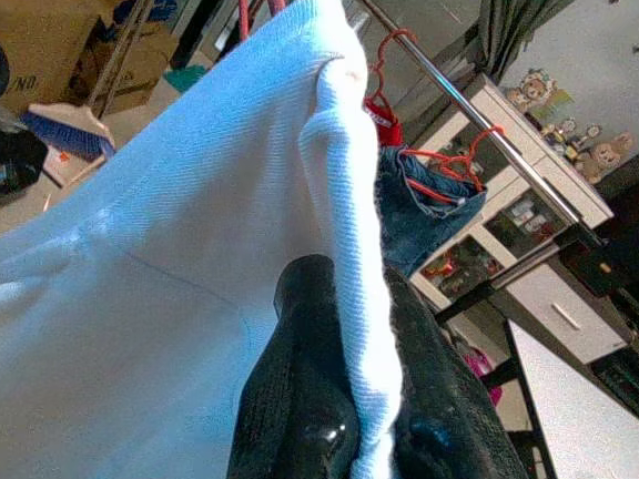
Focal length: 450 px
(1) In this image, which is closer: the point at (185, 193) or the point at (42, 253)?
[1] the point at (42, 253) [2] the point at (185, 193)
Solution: [2]
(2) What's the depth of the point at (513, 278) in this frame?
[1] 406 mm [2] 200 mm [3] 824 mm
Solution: [3]
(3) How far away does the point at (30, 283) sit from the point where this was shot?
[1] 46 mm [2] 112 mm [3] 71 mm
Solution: [2]
